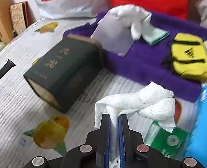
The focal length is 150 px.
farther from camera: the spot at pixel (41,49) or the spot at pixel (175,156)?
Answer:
the spot at pixel (41,49)
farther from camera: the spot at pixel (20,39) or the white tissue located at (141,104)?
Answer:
the spot at pixel (20,39)
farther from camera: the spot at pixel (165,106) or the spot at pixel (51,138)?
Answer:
the spot at pixel (51,138)
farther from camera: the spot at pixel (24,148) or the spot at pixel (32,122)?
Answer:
the spot at pixel (32,122)
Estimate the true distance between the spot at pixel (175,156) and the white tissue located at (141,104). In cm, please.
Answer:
11.7 centimeters
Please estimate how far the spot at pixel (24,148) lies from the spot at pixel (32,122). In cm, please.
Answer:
4.8 centimeters
